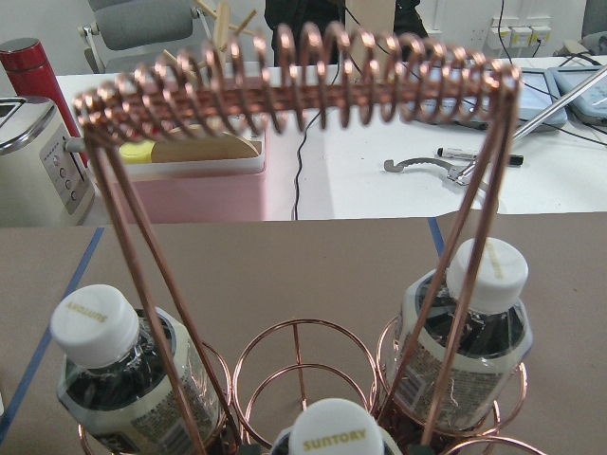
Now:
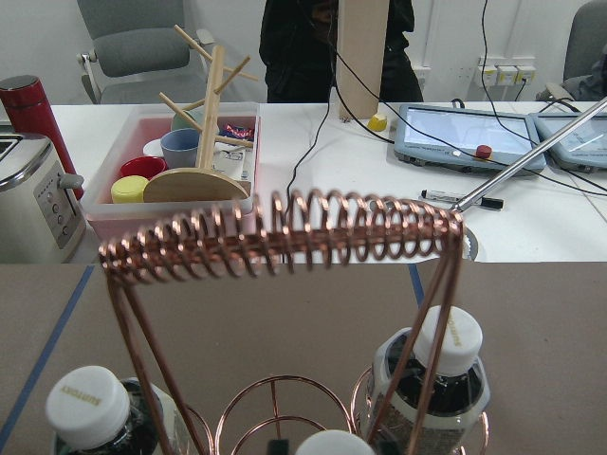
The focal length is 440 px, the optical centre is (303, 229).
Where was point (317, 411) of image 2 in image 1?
[340, 362]
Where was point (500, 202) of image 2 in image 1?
[520, 158]
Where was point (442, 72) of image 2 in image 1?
[453, 35]
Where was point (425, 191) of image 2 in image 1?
[441, 149]
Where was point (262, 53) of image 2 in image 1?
[267, 17]
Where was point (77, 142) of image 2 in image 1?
hidden
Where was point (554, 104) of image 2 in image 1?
[573, 59]
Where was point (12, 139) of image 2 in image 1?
[15, 102]
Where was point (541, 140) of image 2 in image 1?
[561, 94]
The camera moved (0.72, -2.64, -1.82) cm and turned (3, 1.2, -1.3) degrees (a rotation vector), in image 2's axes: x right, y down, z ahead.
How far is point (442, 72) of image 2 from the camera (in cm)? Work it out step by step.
Match in image 1: (453, 35)
Lens distortion: small
With the camera's turn undone = (453, 35) rotated by (-3, -1.2, 1.3) degrees = (444, 66)
Parallax in y = 66 - 72 = -6 px, too small to triangulate
Depth by eye ≈ 236.6 cm
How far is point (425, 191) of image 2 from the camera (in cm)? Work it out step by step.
Match in image 1: (441, 149)
Lens distortion: small
With the camera's turn undone = (441, 149) rotated by (-3, -1.2, 1.3) degrees = (431, 176)
Parallax in y = 176 - 191 = -15 px
Pixels from centre = 176 - 229 = -53 px
Depth = (focal length * move down - pixels from centre * move ahead) / parallax = (440 * (-2.64) - (-53) * (-1.82)) / (-15) = (-1161.6 - 96.46) / (-15) = -1258.06 / (-15) = 83.9 cm
